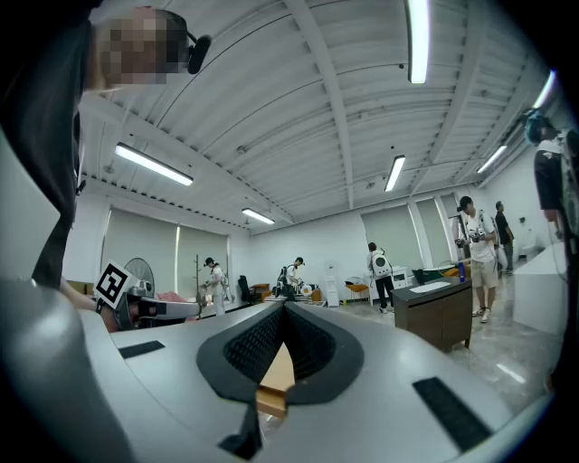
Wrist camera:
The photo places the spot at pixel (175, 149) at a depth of 1.3 meters.
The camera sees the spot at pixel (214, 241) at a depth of 4.0 meters.
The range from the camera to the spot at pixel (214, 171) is 1.9 meters.
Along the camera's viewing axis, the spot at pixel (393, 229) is 3.3 meters out.
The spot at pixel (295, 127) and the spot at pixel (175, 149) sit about 1.6 meters from each other.
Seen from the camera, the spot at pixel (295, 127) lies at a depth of 1.5 meters.
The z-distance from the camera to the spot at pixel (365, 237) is 3.6 meters.
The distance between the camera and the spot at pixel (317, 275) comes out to 4.0 meters.
